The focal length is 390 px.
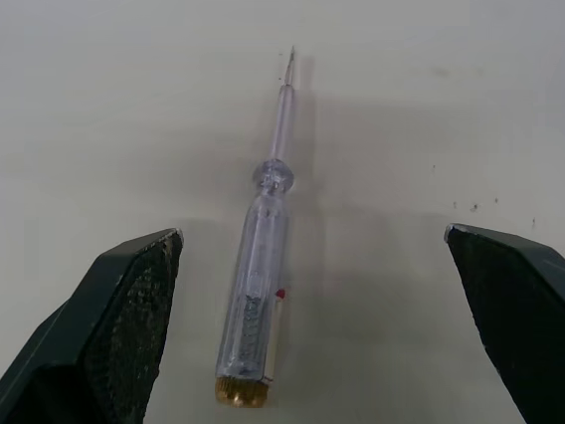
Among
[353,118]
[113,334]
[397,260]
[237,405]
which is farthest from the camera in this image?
[353,118]

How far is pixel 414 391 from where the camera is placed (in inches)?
3.60

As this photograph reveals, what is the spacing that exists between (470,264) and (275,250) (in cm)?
4.7

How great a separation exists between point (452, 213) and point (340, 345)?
52 millimetres

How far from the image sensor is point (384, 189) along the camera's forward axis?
122 millimetres

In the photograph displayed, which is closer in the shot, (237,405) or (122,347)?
(122,347)

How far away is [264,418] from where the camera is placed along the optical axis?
9.3 cm

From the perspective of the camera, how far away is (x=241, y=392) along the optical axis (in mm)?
89

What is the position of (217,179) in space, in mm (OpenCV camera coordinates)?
(-20, -10, 120)

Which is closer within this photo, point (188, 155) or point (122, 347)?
point (122, 347)

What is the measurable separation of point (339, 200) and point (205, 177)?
1.65 inches

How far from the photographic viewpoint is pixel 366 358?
0.322 feet

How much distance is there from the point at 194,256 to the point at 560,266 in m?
0.085

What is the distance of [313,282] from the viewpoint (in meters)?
0.109

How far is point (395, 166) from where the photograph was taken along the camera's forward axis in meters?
0.125

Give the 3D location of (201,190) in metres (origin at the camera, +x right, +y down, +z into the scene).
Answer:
(-0.025, -0.006, 0.119)

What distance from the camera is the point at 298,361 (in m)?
0.099

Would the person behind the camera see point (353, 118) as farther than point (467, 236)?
Yes

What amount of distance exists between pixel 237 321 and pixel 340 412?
32 mm

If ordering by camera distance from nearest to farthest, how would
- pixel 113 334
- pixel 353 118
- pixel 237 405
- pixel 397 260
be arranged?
pixel 113 334 < pixel 237 405 < pixel 397 260 < pixel 353 118

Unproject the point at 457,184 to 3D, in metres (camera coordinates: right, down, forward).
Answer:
(0.055, -0.009, 0.122)

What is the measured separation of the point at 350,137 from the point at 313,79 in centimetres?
2.7

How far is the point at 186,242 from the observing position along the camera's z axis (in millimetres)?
112
